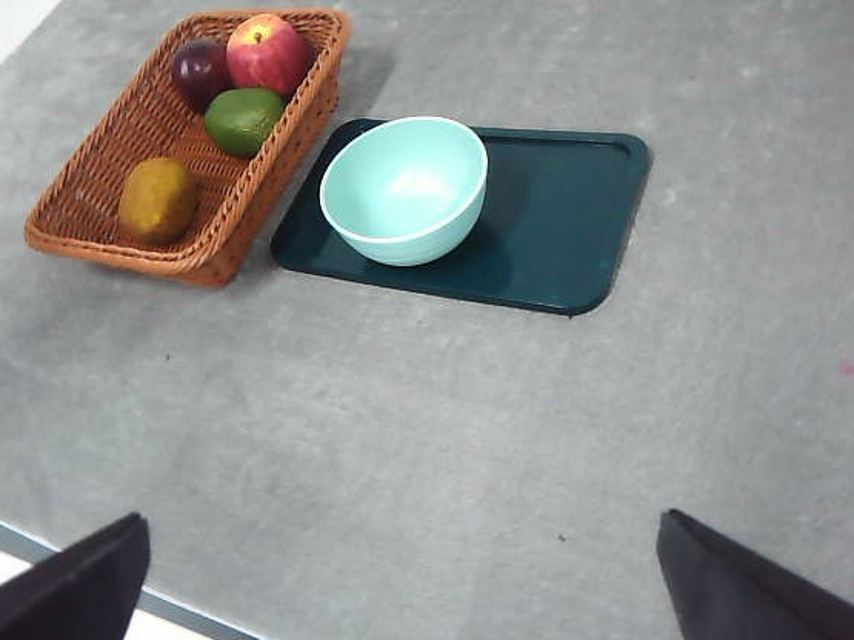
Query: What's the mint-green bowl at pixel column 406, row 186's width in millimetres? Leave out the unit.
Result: 119
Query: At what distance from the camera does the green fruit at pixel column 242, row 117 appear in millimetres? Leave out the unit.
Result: 570
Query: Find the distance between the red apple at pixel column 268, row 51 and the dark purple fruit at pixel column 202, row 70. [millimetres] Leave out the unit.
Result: 69
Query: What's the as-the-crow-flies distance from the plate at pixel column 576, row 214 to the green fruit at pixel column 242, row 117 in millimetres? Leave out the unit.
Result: 282
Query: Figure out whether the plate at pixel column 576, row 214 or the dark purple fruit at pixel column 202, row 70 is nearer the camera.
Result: plate
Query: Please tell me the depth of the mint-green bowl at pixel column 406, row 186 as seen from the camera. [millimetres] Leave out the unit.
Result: 531
